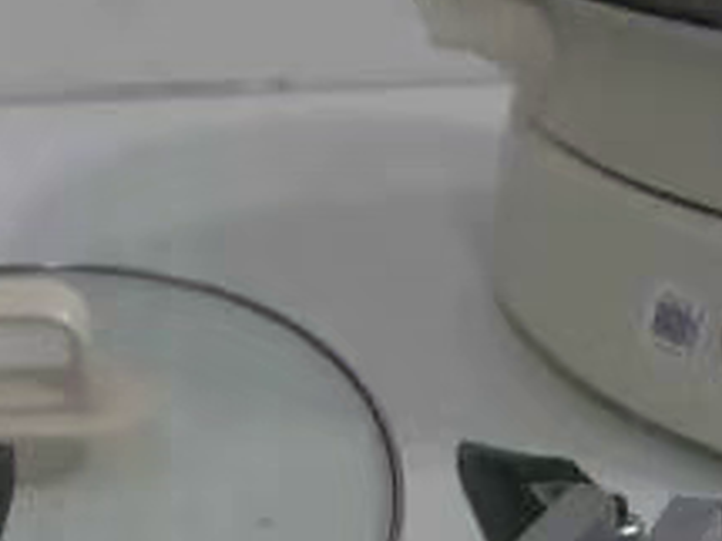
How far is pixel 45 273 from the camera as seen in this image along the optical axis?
19.35 inches

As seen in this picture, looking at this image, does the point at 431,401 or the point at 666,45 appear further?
the point at 431,401

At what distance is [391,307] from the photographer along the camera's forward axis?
47.6 centimetres

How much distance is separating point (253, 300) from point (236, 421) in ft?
0.271

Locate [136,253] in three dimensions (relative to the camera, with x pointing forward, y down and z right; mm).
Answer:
(512, -8, -107)

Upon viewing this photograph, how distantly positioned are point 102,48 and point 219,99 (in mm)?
83

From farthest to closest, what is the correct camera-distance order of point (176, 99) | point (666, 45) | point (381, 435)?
point (176, 99), point (381, 435), point (666, 45)

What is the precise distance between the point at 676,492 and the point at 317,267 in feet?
0.624

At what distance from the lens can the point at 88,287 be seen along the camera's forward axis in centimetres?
48.2

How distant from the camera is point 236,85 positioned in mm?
717

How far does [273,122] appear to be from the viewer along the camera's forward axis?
66.8 centimetres

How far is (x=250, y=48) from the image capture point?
0.708 m

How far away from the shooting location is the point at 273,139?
2.100ft

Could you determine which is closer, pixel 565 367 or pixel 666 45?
pixel 666 45

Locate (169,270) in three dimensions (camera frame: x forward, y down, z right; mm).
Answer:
(499, 0, -89)

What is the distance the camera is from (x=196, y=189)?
57.6 cm

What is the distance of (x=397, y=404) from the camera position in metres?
0.417

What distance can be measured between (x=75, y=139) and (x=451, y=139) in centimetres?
21.9

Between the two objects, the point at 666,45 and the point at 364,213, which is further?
the point at 364,213

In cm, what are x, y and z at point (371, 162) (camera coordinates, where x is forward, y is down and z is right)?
(61.2, -5.9, 0.3)

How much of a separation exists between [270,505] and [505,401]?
0.339 feet

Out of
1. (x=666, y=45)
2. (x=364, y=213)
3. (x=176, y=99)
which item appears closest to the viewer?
(x=666, y=45)

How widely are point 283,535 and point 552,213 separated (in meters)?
0.151
